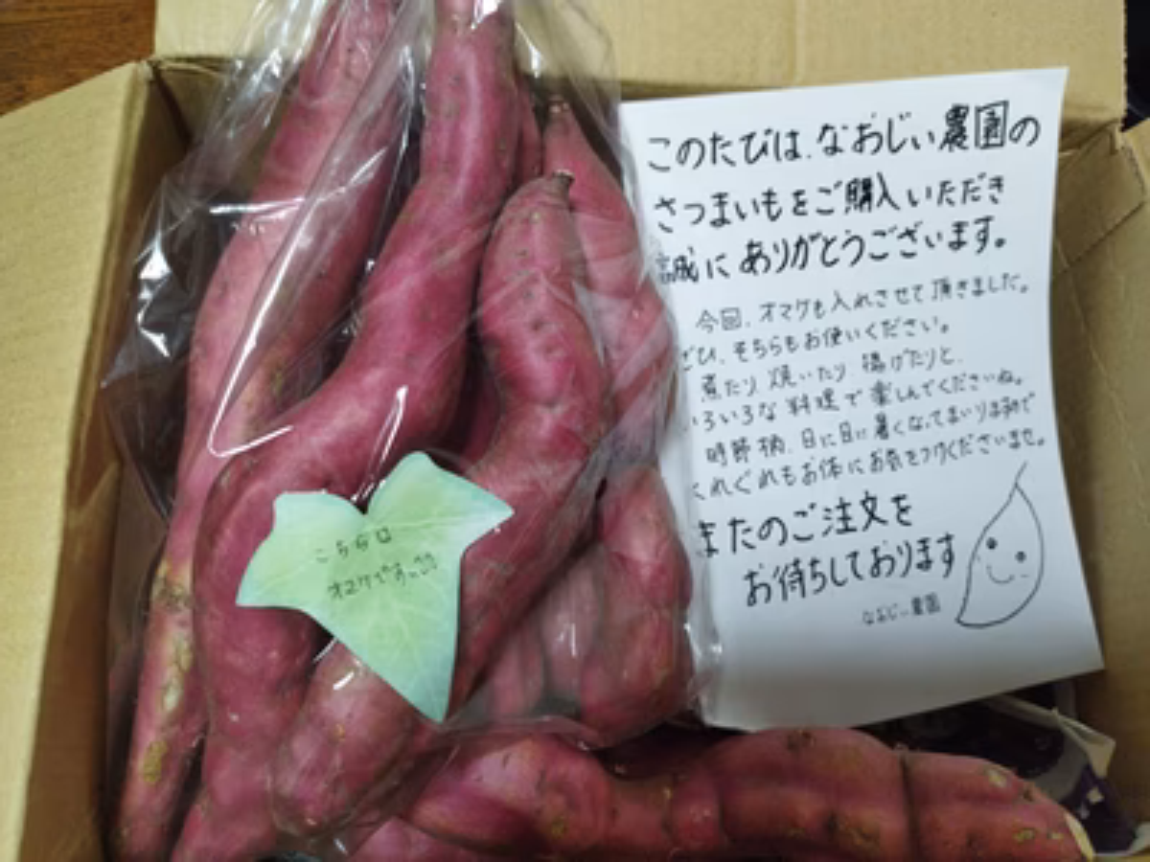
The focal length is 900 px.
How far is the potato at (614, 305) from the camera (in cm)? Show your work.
Opposite edges: (565, 103), (652, 458)
Actual size ≈ 13.9 cm
Size in pixels = √((652 − 565)² + (458 − 103)²) = 366 px
Distance = focal length × actual size / size in pixels = 900 × 13.9 / 366 = 34.2 cm
